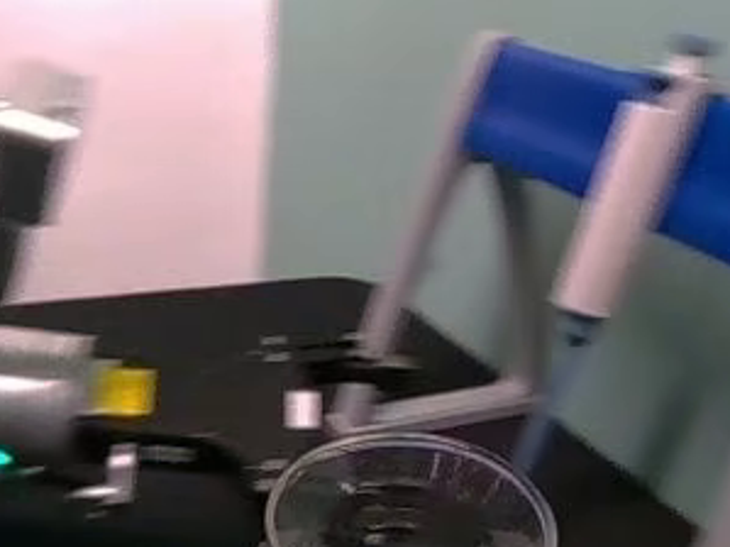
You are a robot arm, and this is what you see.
<question>Along the viewing direction, how far away is point [496, 25]? Tell me briefly.</question>
<answer>Somewhere near 73.8 centimeters.</answer>
<question>Depth estimate for point [96, 30], please. Tell me briefly.</question>
<answer>About 102.8 centimeters from the camera.</answer>
<question>Could you estimate how far the erlenmeyer flask @ [408, 545] is from the camera? Tell me briefly.</question>
<answer>I'd estimate 17.8 centimeters.</answer>
<question>Camera distance of point [155, 199]? Tell me briefly.</question>
<answer>About 112.9 centimeters from the camera.</answer>
